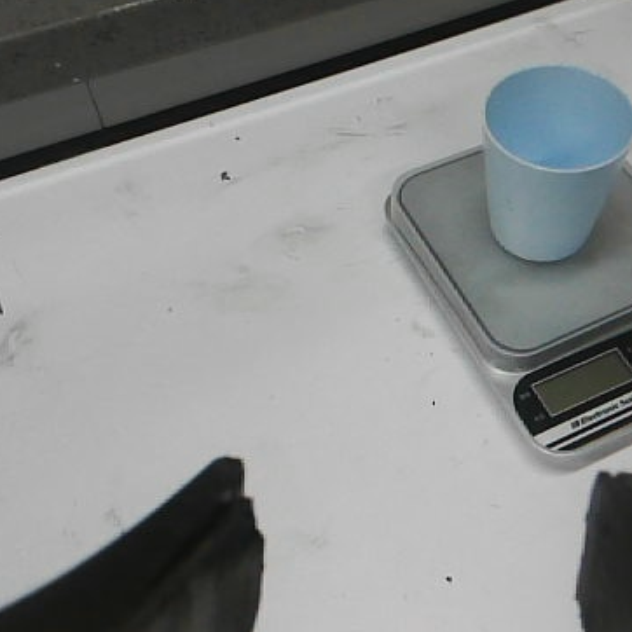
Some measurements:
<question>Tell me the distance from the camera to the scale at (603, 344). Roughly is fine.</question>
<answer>That's 457 mm.</answer>
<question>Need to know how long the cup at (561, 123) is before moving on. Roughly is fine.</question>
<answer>98 mm end to end.</answer>
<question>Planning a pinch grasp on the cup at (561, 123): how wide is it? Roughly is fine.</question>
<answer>Somewhere near 66 mm.</answer>
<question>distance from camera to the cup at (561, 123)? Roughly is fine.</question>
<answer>The camera is 457 mm from the cup at (561, 123).</answer>
